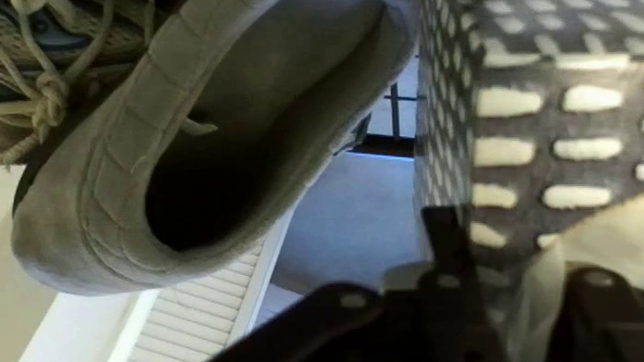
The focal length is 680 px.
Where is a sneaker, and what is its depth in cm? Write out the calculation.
Pixel: (259, 60)
Endpoints: (151, 43), (310, 183)
Span in pixels = √((310 − 151)² + (183 − 43)²) = 212 px
Real span ≈ 8.7 cm
Distance from the camera = focal length × real span / span in pixels = 680 × 8.7 / 212 = 27.9 cm
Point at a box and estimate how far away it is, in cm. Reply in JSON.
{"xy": [638, 69], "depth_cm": 12.4}
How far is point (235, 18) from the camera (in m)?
0.23
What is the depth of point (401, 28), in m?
0.26
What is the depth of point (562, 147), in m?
0.13
